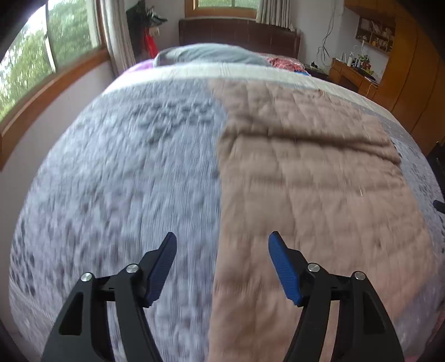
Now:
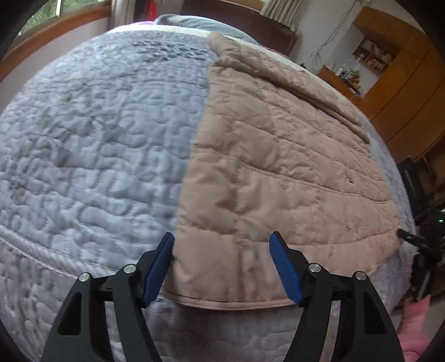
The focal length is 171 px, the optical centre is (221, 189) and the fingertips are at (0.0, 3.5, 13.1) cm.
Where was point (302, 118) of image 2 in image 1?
[328, 187]
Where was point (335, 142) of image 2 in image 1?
[365, 200]
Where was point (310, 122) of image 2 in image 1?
[337, 185]
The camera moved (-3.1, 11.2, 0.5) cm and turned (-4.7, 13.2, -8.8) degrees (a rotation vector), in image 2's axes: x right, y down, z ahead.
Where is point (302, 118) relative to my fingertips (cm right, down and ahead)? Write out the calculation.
In image 1: (328, 187)
Lens distortion: too large to triangulate
Depth by eye ≈ 22.7 cm
Right of the camera ≈ 12.4 cm
Down from the camera ≈ -10.9 cm
Offset = (right, down, depth) − fingertips = (12.4, -10.9, 22.7) − (0.0, 3.5, 13.1) = (12.4, -14.4, 9.6) cm
If I closed now, would that point be between the fingertips? no
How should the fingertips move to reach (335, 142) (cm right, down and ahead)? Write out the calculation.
In image 1: (365, 200)
Lens distortion: too large to triangulate
Depth by eye ≈ 23.8 cm
Right of the camera ≈ 19.5 cm
Down from the camera ≈ -8.0 cm
Offset = (right, down, depth) − fingertips = (19.5, -8.0, 23.8) − (0.0, 3.5, 13.1) = (19.5, -11.5, 10.7) cm
If I closed now, would that point be between the fingertips? no
